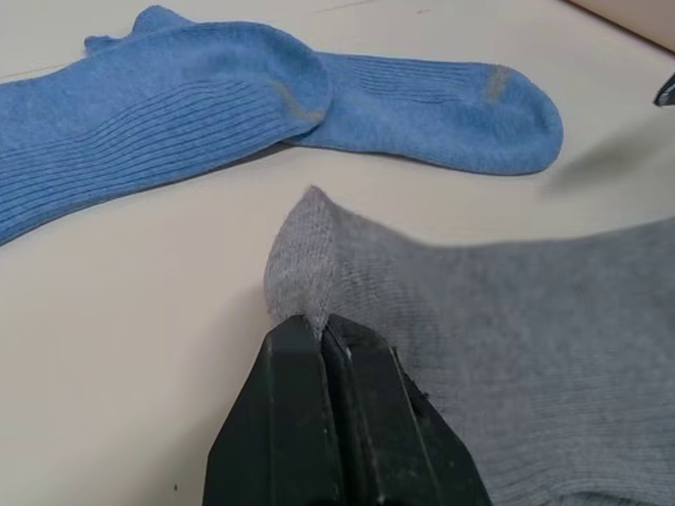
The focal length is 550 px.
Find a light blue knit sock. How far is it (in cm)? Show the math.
Position in the image: (466, 116)
Opposite edges: (335, 95), (562, 130)
Apparent size = √((562 − 335)² + (130 − 95)²) = 230 px
Actual size ≈ 10.1 cm
Depth = focal length × actual size ÷ apparent size = 550 × 10.1 ÷ 230 = 24.2 cm
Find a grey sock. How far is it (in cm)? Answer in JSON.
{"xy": [558, 352], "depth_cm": 14.9}
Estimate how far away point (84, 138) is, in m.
0.191
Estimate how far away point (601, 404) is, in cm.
14.1
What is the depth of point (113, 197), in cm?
18.3
